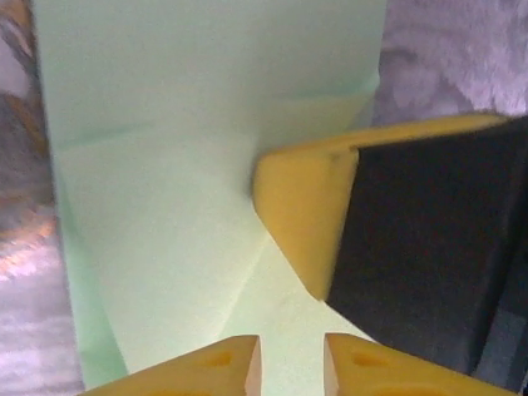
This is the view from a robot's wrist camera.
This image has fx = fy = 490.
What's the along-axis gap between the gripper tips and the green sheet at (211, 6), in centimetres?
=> 4.8 centimetres.
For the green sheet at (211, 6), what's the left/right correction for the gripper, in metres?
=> Left: 0.018 metres.
